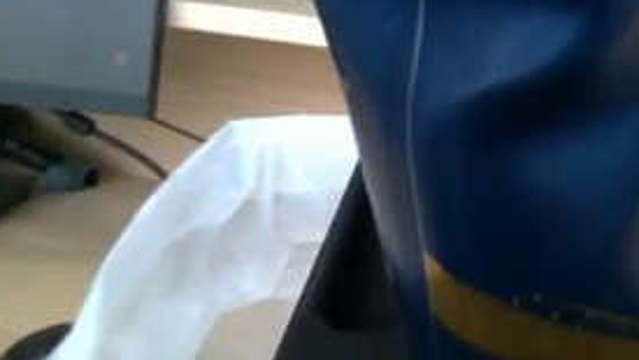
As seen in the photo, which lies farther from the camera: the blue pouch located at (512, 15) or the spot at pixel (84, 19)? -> the spot at pixel (84, 19)
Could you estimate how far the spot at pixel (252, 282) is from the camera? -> 40.2 centimetres
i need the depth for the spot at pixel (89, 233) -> 59.7 centimetres
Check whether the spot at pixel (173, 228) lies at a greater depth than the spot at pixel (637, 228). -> yes
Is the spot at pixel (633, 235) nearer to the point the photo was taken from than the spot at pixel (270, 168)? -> yes
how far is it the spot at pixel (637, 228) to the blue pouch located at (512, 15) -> 2.1 centimetres
